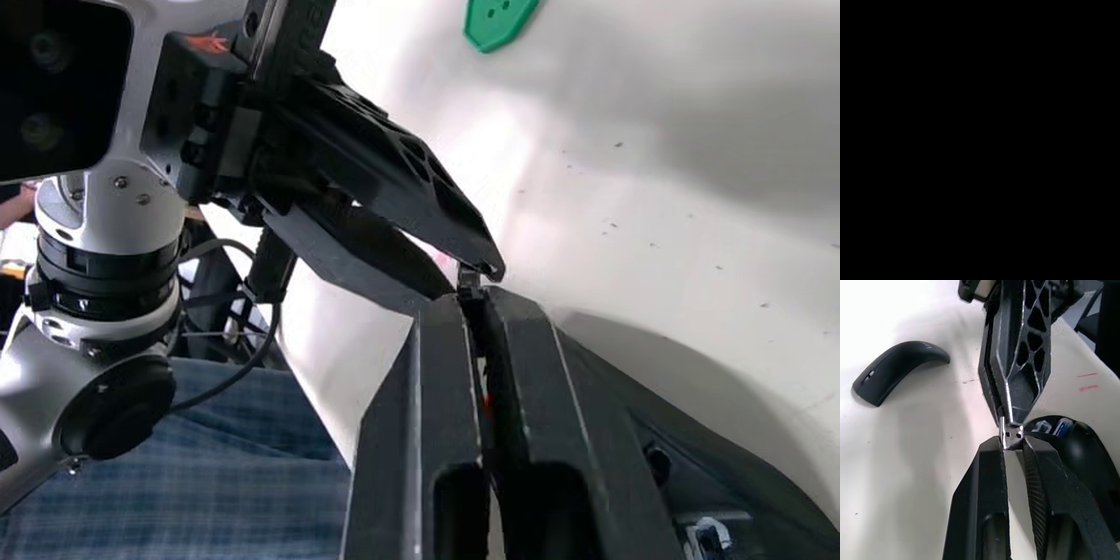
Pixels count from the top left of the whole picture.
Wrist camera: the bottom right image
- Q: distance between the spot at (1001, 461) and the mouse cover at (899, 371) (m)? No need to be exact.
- 0.21 m
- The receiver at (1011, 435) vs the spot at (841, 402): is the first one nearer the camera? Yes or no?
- Yes
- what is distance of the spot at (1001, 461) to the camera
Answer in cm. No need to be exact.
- 7 cm
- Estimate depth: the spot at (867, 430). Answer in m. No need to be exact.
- 0.23 m
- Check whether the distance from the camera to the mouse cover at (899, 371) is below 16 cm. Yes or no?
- No
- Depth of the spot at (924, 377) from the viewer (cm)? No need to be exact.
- 27 cm
